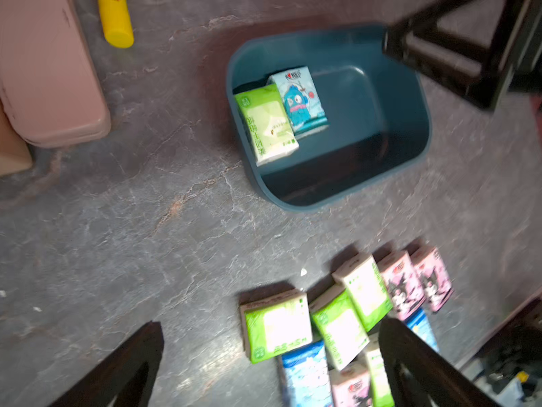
Question: From where this photo was taken, how far away is pixel (511, 276) (metres)?
Answer: Somewhere near 0.422 meters.

Question: Looking at this photo, what's the depth of pixel (157, 158) (metres)?
Answer: Depth: 0.244 meters.

Question: From where this photo was taken, how far away is pixel (476, 336) (metres)?
Answer: 0.383 meters or so.

Question: Pixel (73, 295) is how far from the camera (metres)?
Answer: It's about 0.214 meters away.

Question: If you stretched a string from pixel (102, 321) straight to pixel (136, 294), how long would it be (metres)?
Answer: Straight line: 0.035 meters.

Question: Pixel (120, 254) is how far from the camera (metres)?
Answer: Roughly 0.229 meters.

Question: What's the depth to pixel (136, 294) (metres)?
Answer: It's about 0.230 meters away.

Question: Has pixel (102, 321) got more than 0.35 meters of space between it and the camera? (yes/no)
Answer: No

